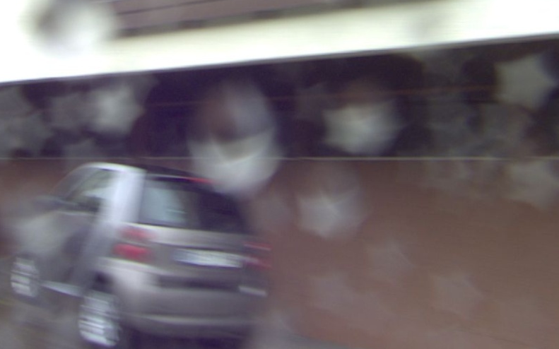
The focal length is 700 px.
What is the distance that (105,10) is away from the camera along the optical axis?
268 inches

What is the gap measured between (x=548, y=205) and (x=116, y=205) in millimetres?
3915

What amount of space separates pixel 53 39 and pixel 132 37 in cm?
108

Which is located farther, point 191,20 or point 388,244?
point 388,244

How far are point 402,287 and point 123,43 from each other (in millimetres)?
3653

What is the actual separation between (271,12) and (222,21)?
50cm

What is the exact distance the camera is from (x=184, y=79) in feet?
22.8

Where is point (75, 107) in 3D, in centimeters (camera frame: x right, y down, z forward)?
(-280, -90, 928)

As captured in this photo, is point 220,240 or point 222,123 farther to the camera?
point 222,123

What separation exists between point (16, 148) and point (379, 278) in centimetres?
558

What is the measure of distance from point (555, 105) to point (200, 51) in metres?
3.31

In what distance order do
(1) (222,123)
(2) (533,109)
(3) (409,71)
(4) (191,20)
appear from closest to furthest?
1. (4) (191,20)
2. (2) (533,109)
3. (3) (409,71)
4. (1) (222,123)

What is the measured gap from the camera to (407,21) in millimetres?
5715

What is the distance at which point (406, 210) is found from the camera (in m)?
7.37

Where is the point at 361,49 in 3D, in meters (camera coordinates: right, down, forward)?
(0.63, -0.97, 5.82)

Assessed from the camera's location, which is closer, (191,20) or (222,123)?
(191,20)

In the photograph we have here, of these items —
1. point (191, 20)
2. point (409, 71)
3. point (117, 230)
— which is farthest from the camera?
point (409, 71)

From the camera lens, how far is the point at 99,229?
586 cm

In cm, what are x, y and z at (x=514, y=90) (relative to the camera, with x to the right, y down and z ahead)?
(215, -76, 706)

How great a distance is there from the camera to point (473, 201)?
280 inches

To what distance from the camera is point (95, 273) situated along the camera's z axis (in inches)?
229

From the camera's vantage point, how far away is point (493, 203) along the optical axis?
703cm

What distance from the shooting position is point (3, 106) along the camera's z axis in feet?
31.3
